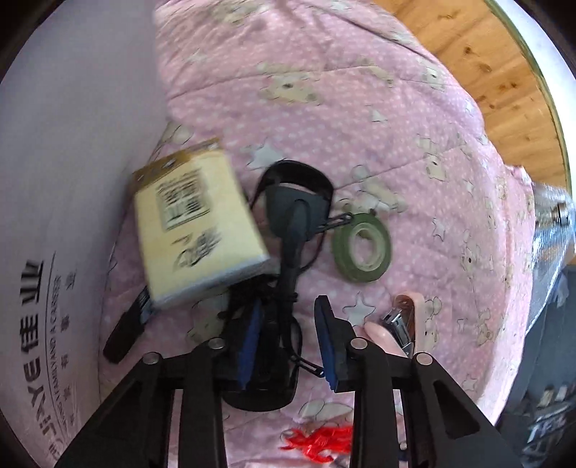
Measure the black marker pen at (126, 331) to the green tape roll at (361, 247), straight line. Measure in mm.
~163 mm
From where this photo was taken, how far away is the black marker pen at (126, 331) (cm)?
The black marker pen at (126, 331) sits about 9.4 cm away.
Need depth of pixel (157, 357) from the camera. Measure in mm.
64 mm from the camera.
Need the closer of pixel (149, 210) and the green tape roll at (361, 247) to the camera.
The nearer one is pixel (149, 210).
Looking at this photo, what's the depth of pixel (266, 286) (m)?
Estimated at 0.116 m.
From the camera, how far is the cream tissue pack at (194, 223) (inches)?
Somewhere near 3.4 in.
